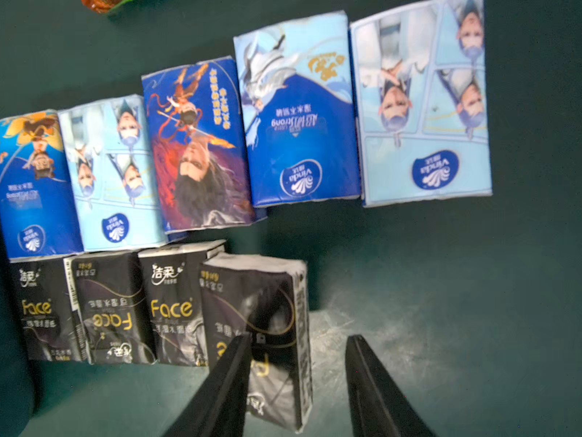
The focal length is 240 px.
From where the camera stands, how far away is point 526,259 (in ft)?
0.416

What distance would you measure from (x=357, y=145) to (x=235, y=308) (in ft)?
0.283

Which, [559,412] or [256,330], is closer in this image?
[256,330]

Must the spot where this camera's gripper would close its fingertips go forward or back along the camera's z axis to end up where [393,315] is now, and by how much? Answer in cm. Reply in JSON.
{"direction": "forward", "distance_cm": 4.3}

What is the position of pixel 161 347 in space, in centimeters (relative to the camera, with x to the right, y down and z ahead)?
(-7.5, 6.9, 14.1)

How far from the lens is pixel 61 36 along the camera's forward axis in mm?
157

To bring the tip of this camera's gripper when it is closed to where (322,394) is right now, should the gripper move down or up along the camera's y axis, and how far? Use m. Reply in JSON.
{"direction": "down", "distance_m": 0.050}

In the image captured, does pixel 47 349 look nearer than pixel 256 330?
No

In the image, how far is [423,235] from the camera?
133 millimetres

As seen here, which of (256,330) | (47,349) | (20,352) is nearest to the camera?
(256,330)

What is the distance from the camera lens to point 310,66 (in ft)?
0.355

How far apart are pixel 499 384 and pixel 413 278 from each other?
0.230ft

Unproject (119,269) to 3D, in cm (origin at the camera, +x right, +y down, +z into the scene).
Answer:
(-9.9, 2.7, 14.0)

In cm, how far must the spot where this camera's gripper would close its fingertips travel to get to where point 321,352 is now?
6.0

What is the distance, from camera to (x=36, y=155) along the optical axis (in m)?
0.134

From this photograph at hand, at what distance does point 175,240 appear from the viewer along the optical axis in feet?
0.471

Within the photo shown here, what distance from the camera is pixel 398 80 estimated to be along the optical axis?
0.103 meters

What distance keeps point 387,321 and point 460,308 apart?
0.038m

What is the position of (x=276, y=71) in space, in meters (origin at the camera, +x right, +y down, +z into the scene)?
(-0.007, -0.063, 0.111)

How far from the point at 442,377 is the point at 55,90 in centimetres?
29.4

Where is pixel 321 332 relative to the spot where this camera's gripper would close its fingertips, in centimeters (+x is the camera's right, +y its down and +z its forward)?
(1.9, 1.3, 4.9)

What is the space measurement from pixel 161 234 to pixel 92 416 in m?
0.162

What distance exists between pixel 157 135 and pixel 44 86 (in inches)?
4.54

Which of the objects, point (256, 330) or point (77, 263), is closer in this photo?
point (256, 330)

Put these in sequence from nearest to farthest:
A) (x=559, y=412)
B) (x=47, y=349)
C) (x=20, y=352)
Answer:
(x=559, y=412) → (x=47, y=349) → (x=20, y=352)

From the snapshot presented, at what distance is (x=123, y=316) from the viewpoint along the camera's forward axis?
0.464ft

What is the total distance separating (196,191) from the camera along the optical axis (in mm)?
121
